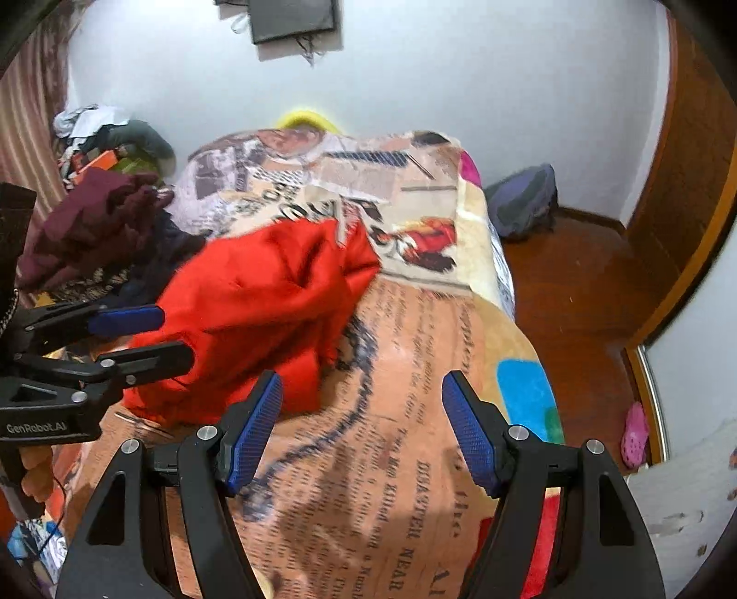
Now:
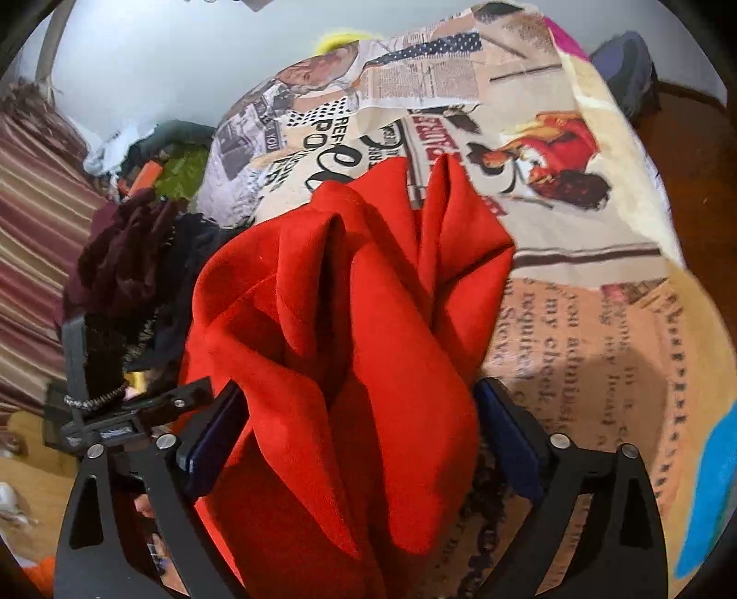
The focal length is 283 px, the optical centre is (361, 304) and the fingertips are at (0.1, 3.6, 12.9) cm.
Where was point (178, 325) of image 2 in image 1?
[146, 284]
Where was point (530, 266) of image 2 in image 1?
[386, 275]
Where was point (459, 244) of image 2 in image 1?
[353, 260]
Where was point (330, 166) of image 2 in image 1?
[288, 214]
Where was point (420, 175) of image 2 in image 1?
[340, 236]
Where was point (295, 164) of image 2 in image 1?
[261, 205]
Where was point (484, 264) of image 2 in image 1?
[364, 269]
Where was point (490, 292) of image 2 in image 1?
[365, 278]
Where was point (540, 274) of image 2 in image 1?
[390, 279]
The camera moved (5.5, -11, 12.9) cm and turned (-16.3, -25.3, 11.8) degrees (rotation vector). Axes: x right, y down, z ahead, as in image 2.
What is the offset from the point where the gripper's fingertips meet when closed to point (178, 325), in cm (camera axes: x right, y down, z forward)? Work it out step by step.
Same point in image 1: (146, 284)
Lens distortion: too large to triangulate
Depth ≈ 28.4 cm
Right of the camera ≈ -21.7 cm
Down from the camera ≈ 2.6 cm
From the fingertips = (right, down, depth) - fingertips = (-21.7, 2.6, 28.4) - (0.1, 3.6, 12.9) = (-21.8, -1.0, 15.5) cm
Would closing now pinch that exact spot? no
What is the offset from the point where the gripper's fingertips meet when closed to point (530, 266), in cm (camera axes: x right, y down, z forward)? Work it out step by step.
Same point in image 1: (386, 275)
Lens distortion: large, but it mostly cancels out here
Without the rotation = (386, 275) rotated by (16.3, 25.3, -11.8) degrees = (517, 155)
Parallax in y = 155 - 266 = -111 px
Pixels from centre = 155 - 304 = -149 px
Depth = (focal length * move down - pixels from centre * move ahead) / parallax = (283 * (-11) - (-149) * 12.9) / (-111) = (-3113 - (-1922.1)) / (-111) = -1190.9 / (-111) = 10.7 cm
Right of the camera ≈ 7.4 cm
Down from the camera ≈ -1.6 cm
From the fingertips = (right, down, depth) - fingertips = (7.4, -1.6, 10.7) - (0.1, 3.6, 12.9) = (7.3, -5.2, -2.2) cm
Would closing now pinch that exact spot? no
